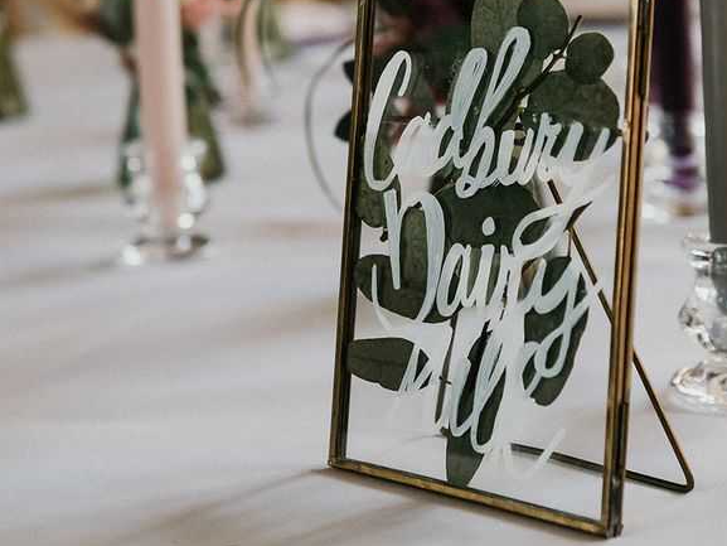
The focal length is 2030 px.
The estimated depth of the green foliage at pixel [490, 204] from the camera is 673 millimetres.
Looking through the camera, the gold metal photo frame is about 672 millimetres away.
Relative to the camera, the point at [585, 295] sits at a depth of 650 millimetres.
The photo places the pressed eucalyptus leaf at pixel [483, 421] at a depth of 662 millimetres.
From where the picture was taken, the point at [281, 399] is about 792 millimetres away.
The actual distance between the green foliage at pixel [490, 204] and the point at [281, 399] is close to 165 millimetres.
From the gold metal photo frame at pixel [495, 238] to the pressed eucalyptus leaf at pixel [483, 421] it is 60 millimetres.
